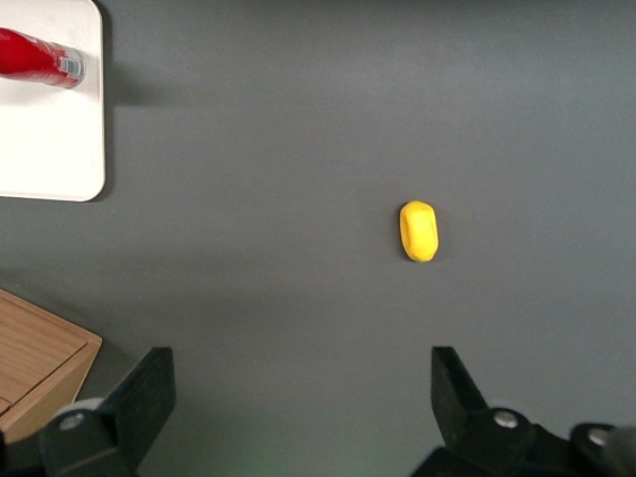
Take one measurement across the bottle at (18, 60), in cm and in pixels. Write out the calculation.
True size ≈ 4.8 cm
Edges: (15, 79), (24, 34)
Size in pixels = sqrt((24 - 15)^2 + (79 - 34)^2) = 46 px
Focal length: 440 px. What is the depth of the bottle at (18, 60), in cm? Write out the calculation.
Distance = focal length * true size / size in pixels = 440 * 4.8 / 46 = 45.9 cm
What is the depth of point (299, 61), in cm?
56.4
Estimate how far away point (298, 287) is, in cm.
61.3
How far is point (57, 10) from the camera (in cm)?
55.0
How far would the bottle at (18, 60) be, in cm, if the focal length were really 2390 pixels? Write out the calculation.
Distance = focal length * true size / size in pixels = 2390 * 4.8 / 46 = 249.4 cm
